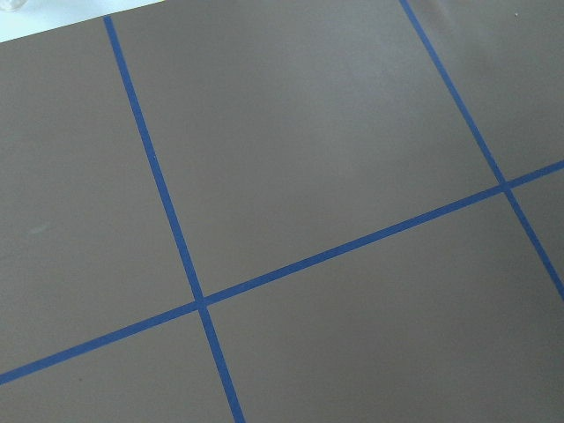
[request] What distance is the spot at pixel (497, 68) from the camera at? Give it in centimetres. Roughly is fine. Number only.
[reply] 57
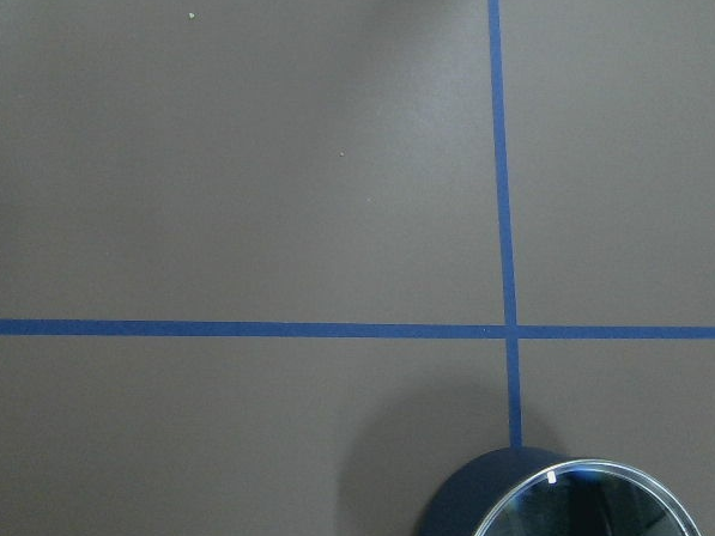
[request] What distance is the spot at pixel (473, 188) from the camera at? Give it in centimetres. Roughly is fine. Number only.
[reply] 44
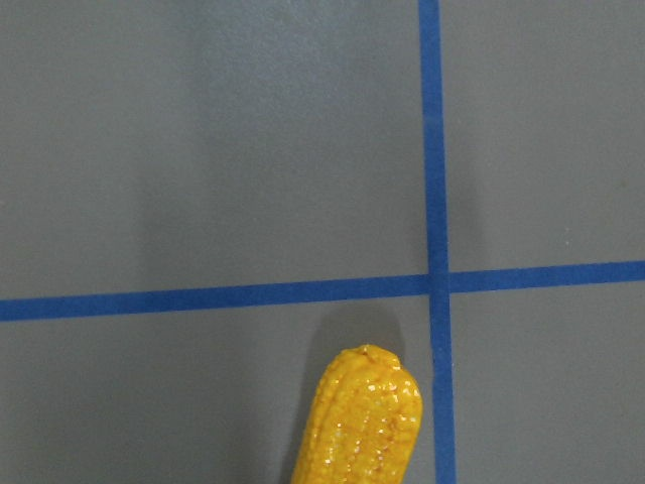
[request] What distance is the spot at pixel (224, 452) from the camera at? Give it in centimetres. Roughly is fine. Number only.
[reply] 21
